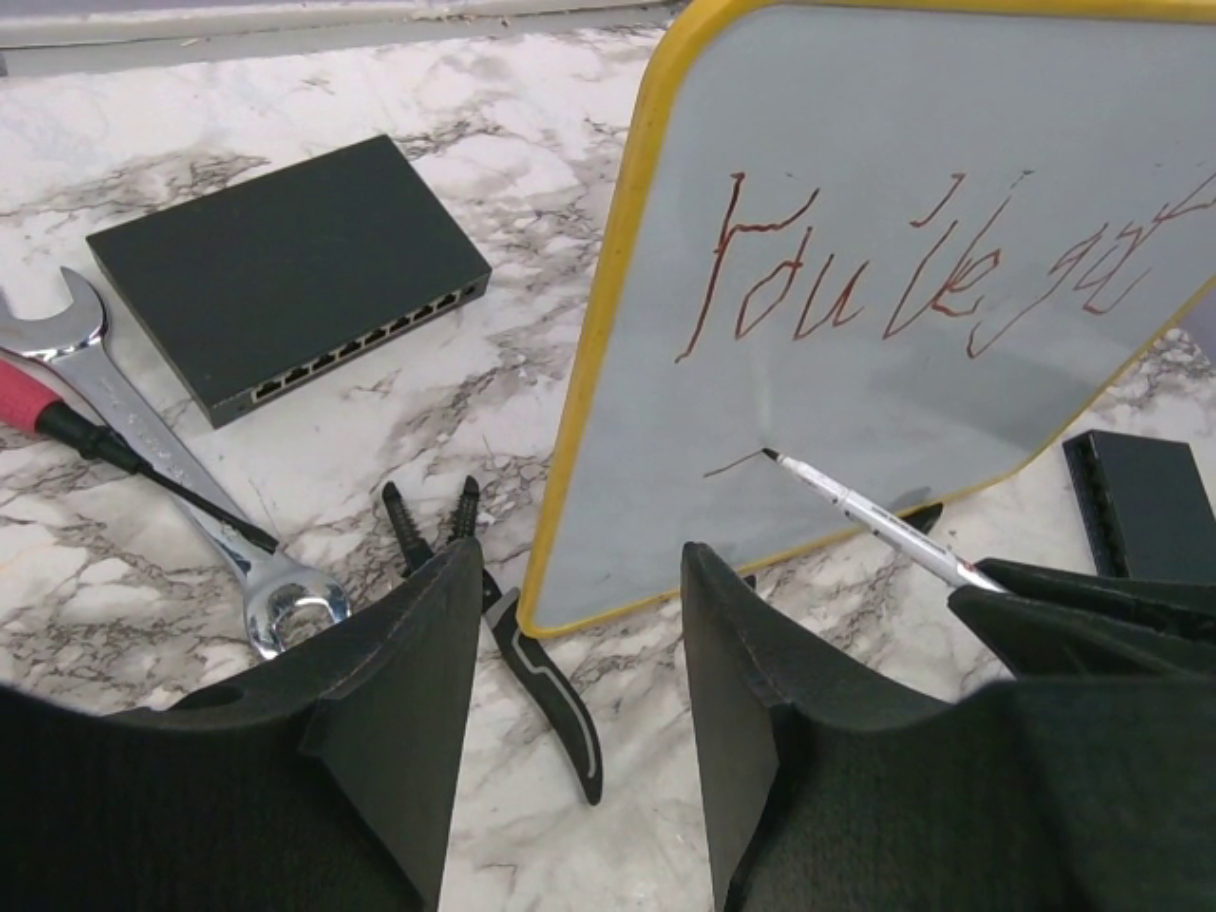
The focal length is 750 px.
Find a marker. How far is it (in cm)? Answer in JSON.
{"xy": [865, 510], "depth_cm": 27.8}
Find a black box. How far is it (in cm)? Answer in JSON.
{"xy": [285, 266], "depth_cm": 36.1}
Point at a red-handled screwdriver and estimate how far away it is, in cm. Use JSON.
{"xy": [57, 409], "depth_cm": 30.9}
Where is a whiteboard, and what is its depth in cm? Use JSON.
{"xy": [855, 380], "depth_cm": 27.5}
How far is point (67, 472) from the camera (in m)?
0.318
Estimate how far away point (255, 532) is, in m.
0.324
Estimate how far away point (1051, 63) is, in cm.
18.4
